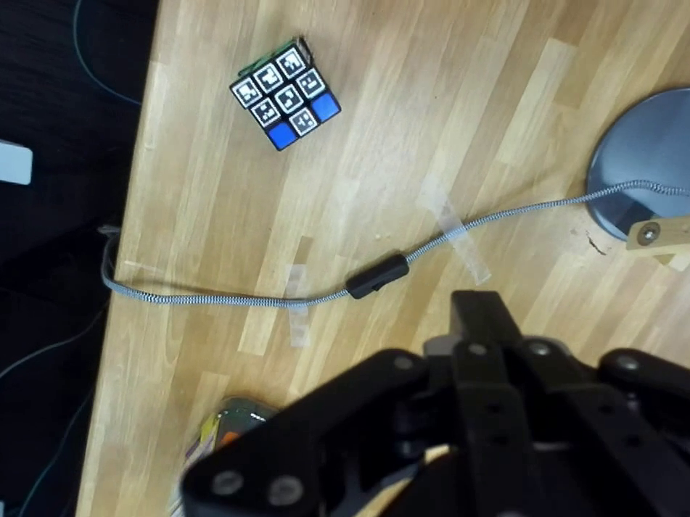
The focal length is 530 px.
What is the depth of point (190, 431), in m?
0.556
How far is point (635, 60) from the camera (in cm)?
43.6
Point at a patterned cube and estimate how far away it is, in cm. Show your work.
Pixel: (281, 91)
Endpoints: (252, 115), (319, 73)
Size in the image = sqrt((319 - 252)^2 + (115 - 73)^2) = 79 px
True size: about 5.4 cm
Depth = focal length * true size / size in the image = 530 * 5.4 / 79 = 36.2 cm
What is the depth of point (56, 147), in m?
1.095
